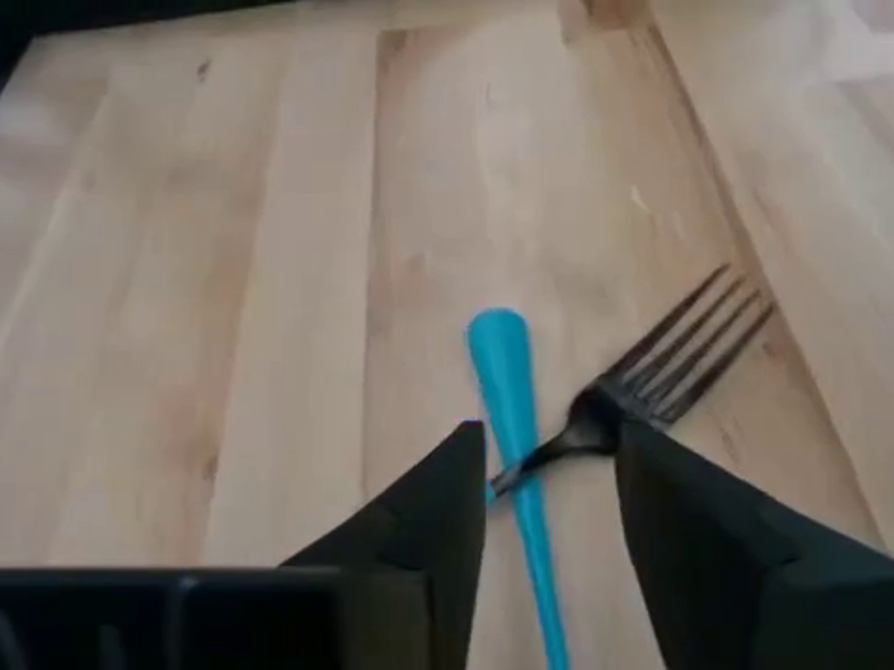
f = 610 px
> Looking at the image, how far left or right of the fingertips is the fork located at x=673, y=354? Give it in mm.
44 to the right
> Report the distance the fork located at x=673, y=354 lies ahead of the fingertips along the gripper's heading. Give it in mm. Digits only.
83
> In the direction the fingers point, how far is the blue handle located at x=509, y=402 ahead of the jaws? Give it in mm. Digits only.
71
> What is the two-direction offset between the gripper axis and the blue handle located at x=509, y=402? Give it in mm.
8 to the left, 28 down
